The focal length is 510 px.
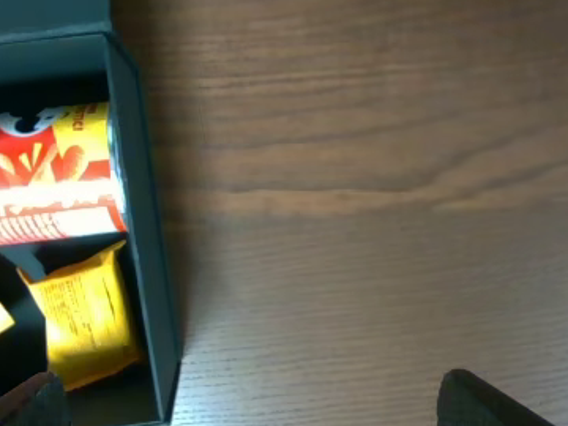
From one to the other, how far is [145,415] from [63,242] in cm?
11.7

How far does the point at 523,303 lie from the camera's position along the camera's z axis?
0.34m

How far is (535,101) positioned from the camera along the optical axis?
329 millimetres

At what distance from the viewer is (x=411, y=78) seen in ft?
1.04

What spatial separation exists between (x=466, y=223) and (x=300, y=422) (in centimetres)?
16.3

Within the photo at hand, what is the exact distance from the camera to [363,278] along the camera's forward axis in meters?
0.32

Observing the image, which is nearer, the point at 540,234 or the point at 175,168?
the point at 175,168

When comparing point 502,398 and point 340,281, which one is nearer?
point 502,398

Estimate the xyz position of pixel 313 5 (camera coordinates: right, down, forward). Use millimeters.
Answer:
(17, -123, 307)

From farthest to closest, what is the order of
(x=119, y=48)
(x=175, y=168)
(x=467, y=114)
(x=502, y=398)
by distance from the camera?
(x=467, y=114), (x=175, y=168), (x=119, y=48), (x=502, y=398)

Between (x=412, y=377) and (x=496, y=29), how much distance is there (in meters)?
0.22

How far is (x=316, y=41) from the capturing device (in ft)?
1.01

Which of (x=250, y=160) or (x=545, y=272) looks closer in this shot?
(x=250, y=160)

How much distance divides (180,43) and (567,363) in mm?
319

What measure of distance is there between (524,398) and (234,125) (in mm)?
257

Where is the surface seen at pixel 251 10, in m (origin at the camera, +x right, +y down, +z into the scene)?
(-0.019, -0.119, 0.302)

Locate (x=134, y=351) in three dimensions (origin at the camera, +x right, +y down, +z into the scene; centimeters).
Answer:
(-8.4, 7.7, 28.0)

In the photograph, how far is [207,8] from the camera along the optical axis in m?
0.30

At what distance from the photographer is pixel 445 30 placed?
1.044ft

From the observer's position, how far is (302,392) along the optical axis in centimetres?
32.2

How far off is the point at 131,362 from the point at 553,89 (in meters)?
0.30

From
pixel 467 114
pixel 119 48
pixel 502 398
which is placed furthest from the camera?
pixel 467 114

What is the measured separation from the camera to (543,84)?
0.33 metres
